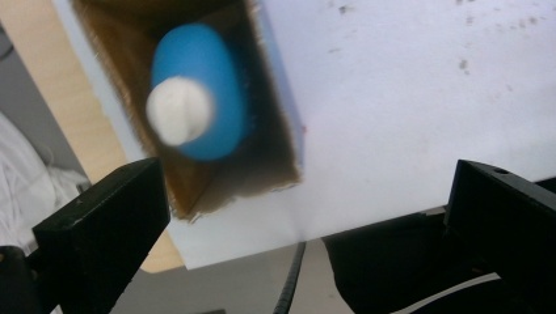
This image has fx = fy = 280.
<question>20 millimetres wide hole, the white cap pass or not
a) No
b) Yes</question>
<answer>a) No</answer>
